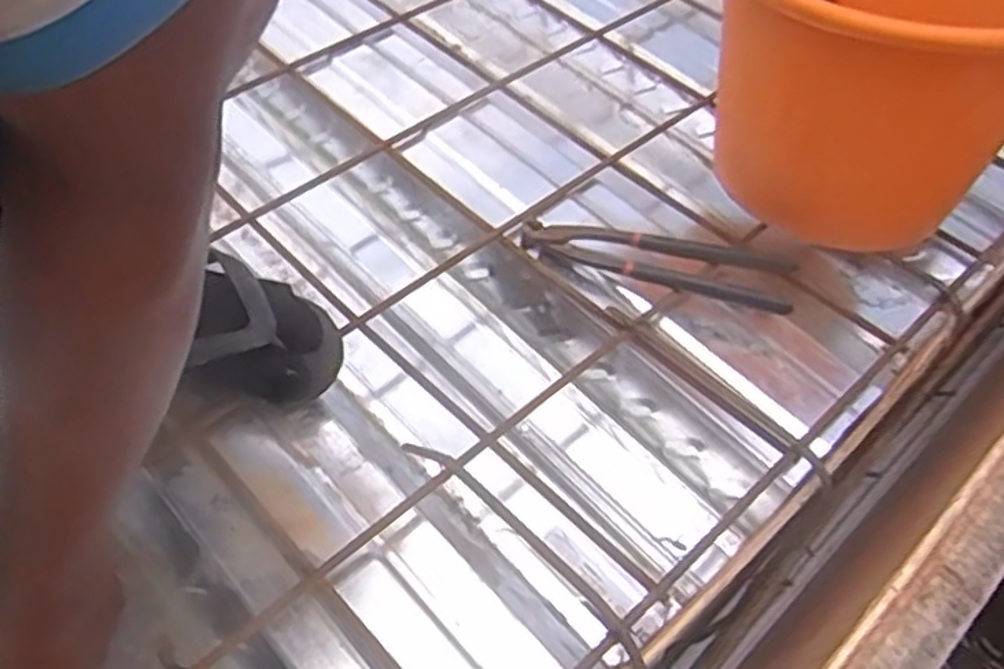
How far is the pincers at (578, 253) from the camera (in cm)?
69.9
